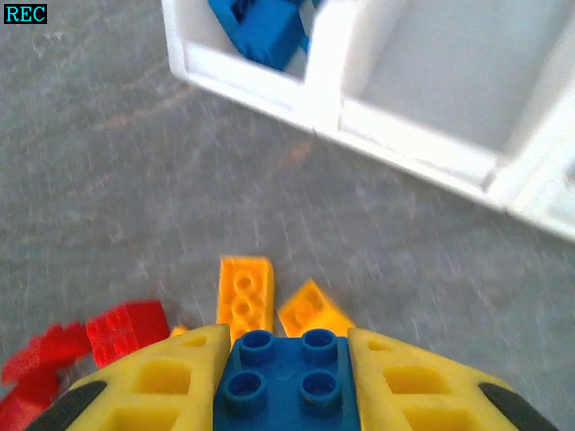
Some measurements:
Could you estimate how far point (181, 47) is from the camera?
approximately 10 inches

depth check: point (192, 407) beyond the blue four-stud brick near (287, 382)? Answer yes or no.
no

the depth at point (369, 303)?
approximately 9 inches

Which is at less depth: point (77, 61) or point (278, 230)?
point (278, 230)

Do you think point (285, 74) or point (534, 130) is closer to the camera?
point (534, 130)

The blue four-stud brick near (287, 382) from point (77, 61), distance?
approximately 14 inches

